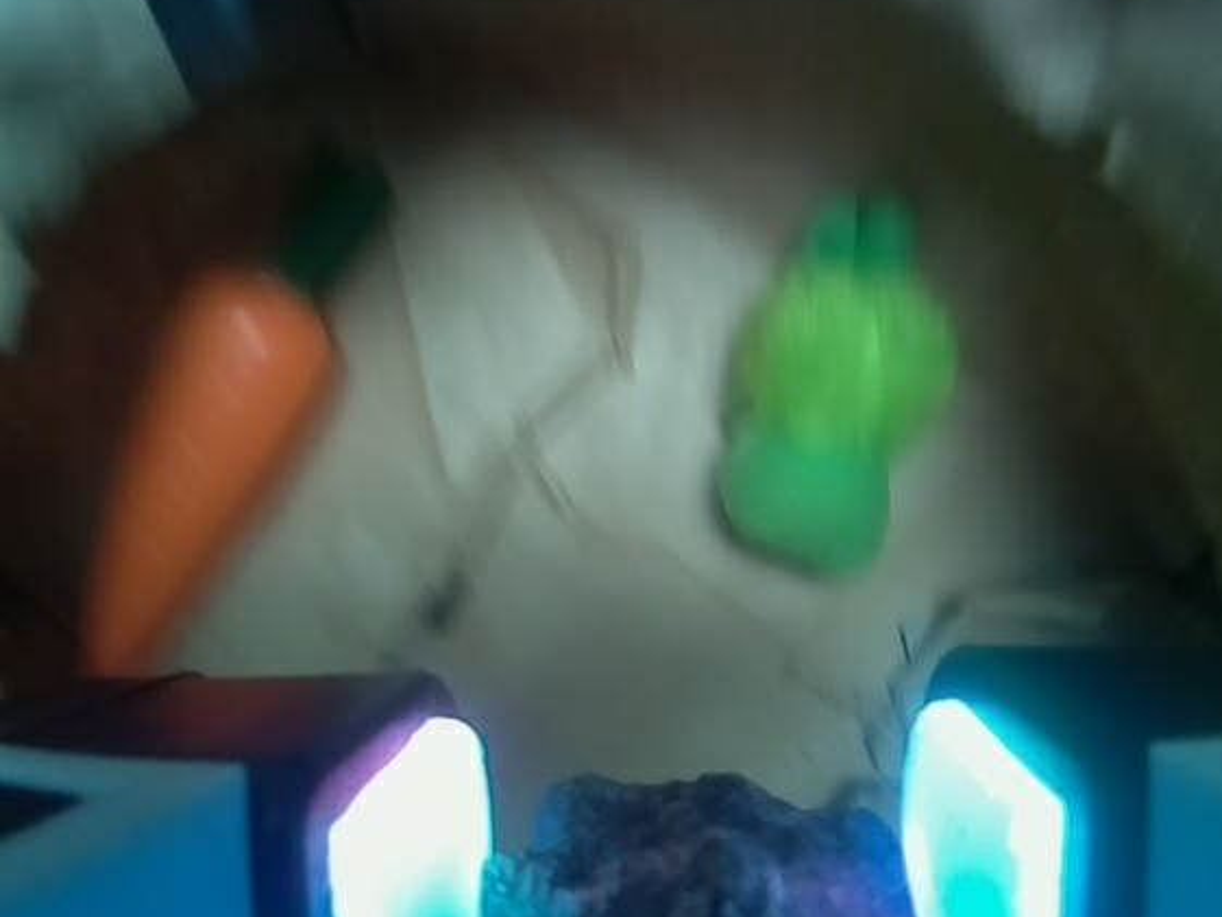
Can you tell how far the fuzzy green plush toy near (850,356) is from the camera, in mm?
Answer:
~133 mm
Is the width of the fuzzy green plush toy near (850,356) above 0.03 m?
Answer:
yes
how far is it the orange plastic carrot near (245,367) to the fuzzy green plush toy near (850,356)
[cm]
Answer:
~12 cm
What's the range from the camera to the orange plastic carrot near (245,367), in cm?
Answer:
~14 cm
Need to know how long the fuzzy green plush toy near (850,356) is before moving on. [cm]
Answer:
~7 cm
